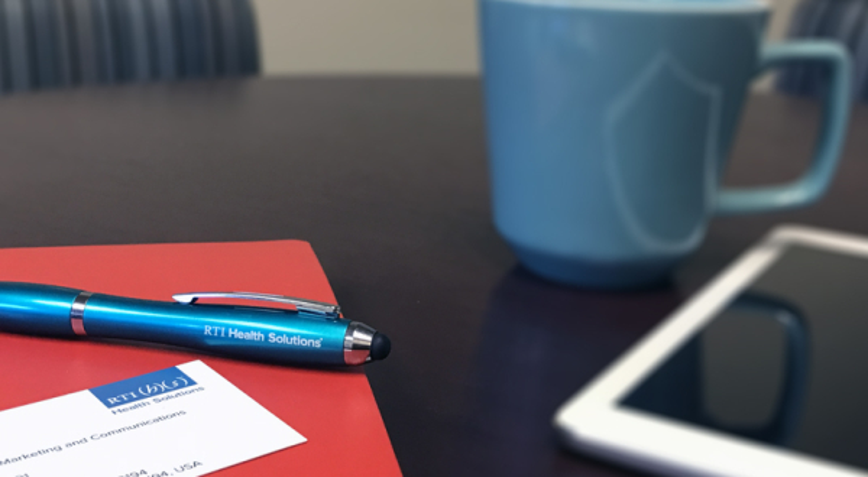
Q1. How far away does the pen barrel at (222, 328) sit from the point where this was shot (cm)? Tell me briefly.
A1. Estimated at 32.4 centimeters.

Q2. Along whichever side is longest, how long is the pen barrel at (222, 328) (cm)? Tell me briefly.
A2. It's 6.5 centimeters long.

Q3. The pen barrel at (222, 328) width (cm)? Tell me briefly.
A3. I'd estimate 1.2 centimeters.

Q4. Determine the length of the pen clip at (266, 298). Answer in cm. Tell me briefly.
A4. Around 4.2 centimeters long.

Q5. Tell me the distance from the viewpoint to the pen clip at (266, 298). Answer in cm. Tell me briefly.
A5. Approximately 33.6 centimeters.

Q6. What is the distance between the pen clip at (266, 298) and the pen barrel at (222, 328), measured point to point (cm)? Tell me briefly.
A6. Just about 1.7 centimeters.

